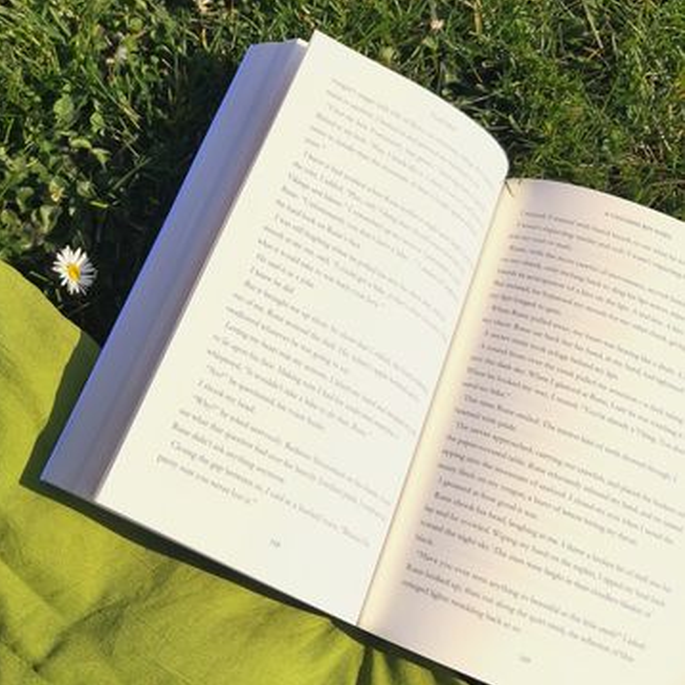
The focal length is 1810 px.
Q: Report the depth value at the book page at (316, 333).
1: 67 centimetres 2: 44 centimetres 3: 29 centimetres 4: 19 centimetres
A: 1
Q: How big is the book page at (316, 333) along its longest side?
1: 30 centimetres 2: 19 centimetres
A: 2
